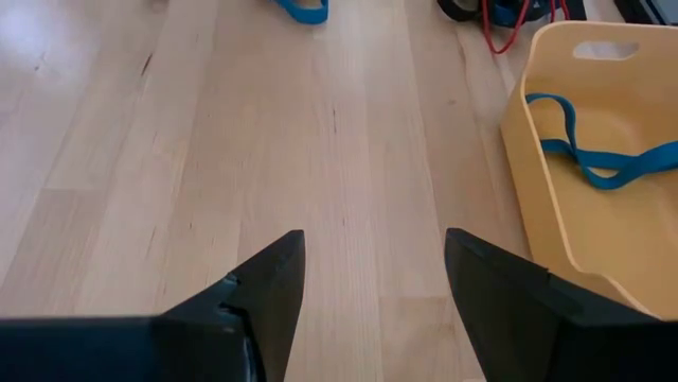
Question: Forward gap along the tool axis between gripper tips and the yellow basket at [601, 232] in centimetres? Format: JSON
Answer: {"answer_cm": 12.8}

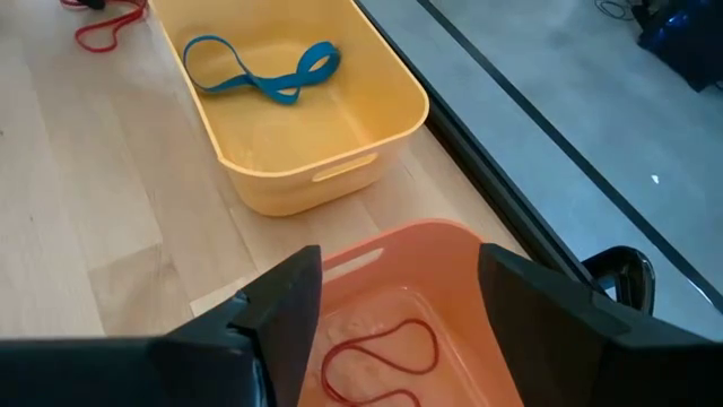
Question: Forward gap along the tool axis between gripper tips and the orange plastic basket at [415, 283] in centimetres? Format: JSON
Answer: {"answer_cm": 12.0}

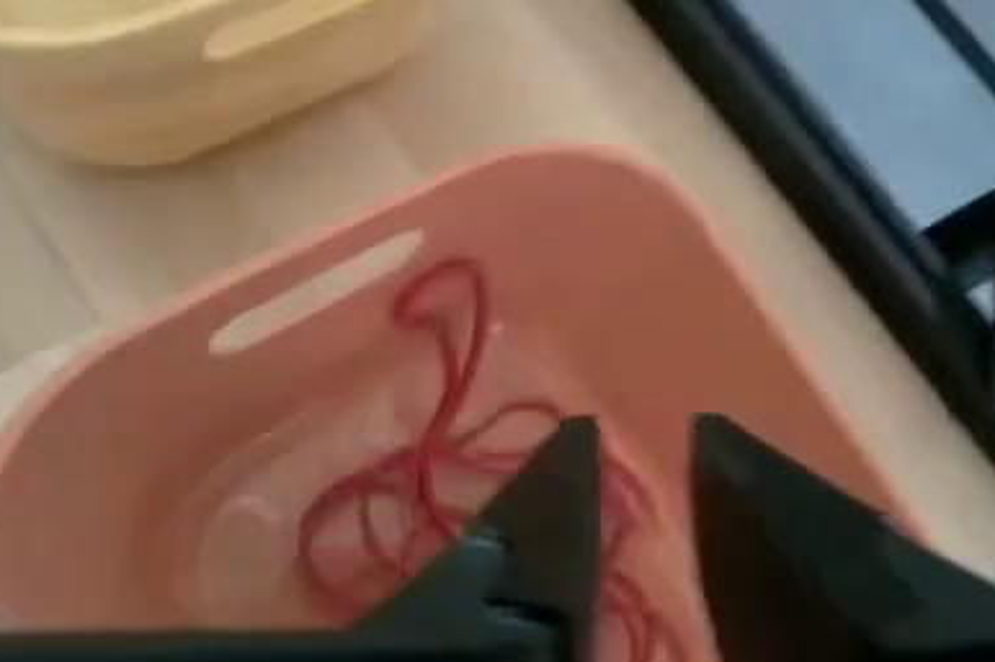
Question: Forward gap along the tool axis between gripper tips and the orange plastic basket at [155, 472] in centimetres? Format: JSON
Answer: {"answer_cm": 6.2}

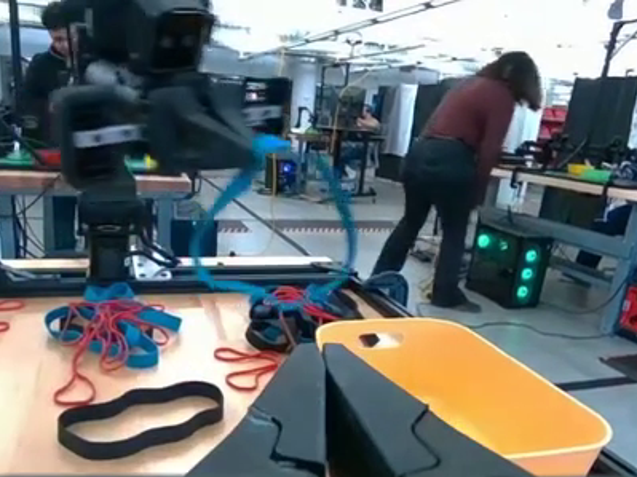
Question: Forward gap along the tool axis between gripper tips and the orange basket at [476, 385] in centimetres? Format: JSON
Answer: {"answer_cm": 29.3}

